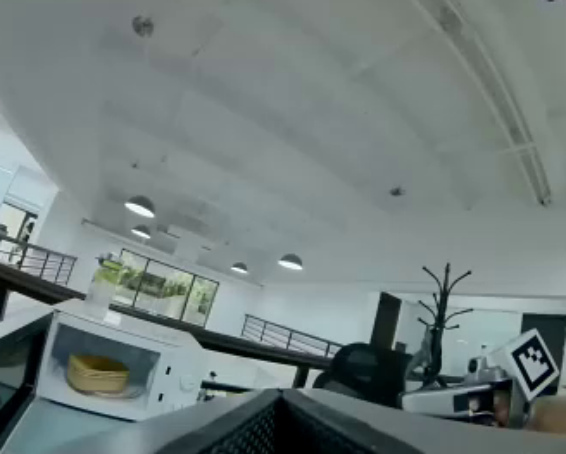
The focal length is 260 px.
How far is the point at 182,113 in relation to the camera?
11.582ft

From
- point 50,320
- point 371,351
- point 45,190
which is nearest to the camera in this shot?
point 50,320

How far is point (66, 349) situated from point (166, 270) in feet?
22.463

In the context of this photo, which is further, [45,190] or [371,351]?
[45,190]

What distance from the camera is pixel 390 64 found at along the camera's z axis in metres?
2.343

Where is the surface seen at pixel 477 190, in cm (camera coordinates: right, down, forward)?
(289.5, -61.5, 343.0)

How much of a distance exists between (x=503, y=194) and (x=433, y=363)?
3436 mm

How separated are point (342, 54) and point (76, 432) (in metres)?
3.179

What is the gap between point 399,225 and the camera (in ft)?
16.039

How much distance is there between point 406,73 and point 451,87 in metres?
0.479

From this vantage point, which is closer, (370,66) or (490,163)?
(370,66)

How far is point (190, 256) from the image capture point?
266.48 inches

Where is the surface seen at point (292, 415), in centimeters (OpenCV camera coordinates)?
(0.4, 7.4, 8.7)

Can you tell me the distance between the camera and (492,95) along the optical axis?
79.15 inches

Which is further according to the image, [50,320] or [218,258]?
[218,258]

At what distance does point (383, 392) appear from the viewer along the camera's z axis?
2.360 ft

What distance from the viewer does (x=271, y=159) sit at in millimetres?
4104

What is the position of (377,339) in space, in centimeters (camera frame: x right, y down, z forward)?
(199.4, 231.5, 496.2)

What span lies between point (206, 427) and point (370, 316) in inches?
226.19

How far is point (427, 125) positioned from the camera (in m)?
2.821

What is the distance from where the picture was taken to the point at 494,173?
3023 mm

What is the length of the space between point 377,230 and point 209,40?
432.8cm

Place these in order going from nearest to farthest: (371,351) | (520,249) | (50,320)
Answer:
(50,320) → (371,351) → (520,249)
